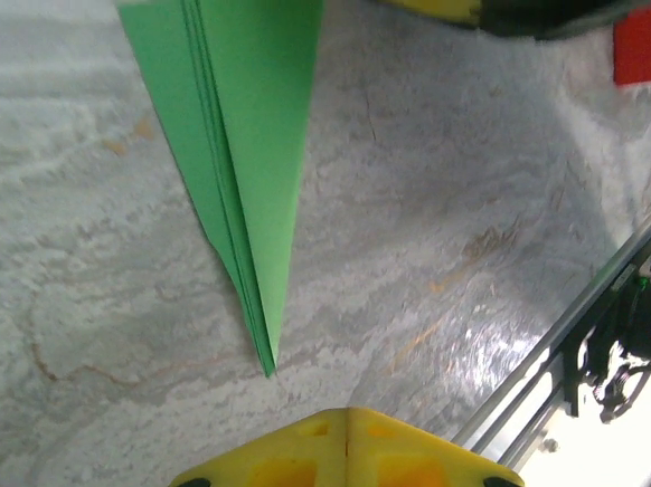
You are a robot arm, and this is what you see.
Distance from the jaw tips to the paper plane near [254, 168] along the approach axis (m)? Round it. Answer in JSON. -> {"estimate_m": 0.05}
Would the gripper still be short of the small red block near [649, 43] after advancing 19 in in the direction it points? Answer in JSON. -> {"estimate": false}
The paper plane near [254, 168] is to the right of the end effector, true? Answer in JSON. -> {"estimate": false}
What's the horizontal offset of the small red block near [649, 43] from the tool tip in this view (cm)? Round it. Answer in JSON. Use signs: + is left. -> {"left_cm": -18}
